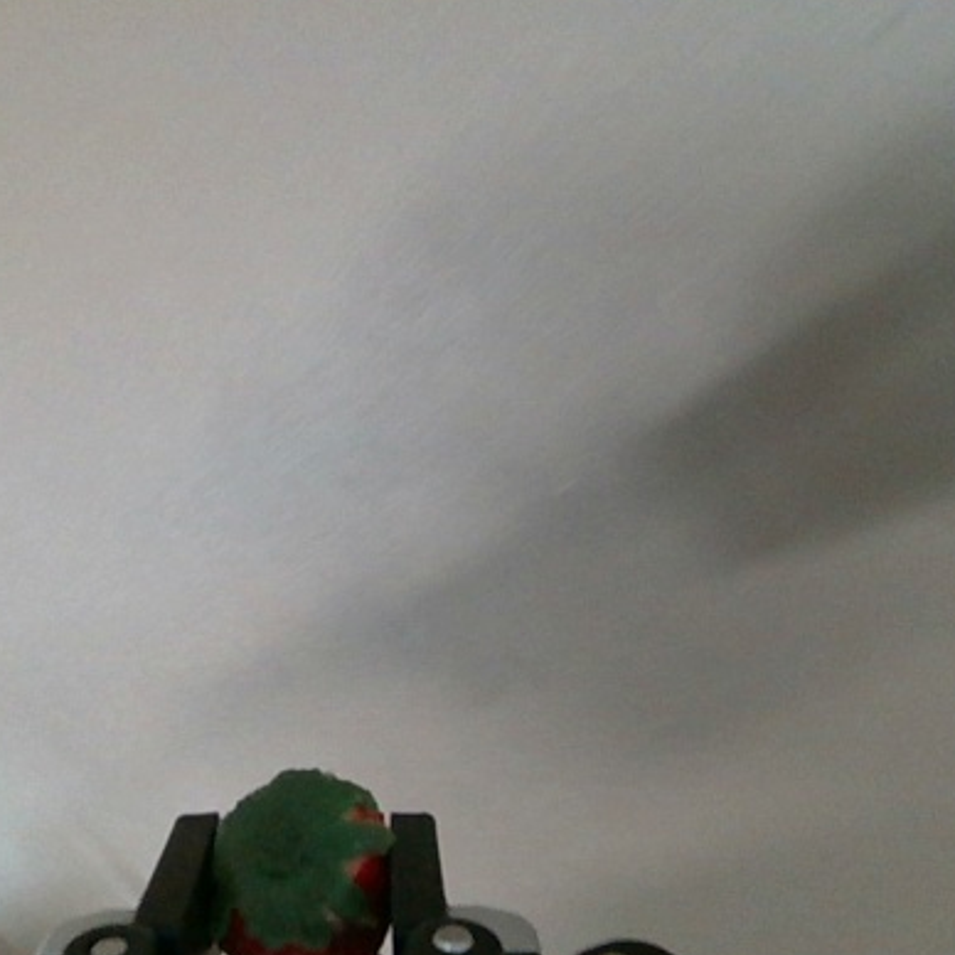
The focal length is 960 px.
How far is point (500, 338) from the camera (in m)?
0.21
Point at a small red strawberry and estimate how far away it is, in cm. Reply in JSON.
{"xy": [303, 845], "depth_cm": 13.2}
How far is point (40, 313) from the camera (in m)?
0.27
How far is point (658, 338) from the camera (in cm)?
19.4
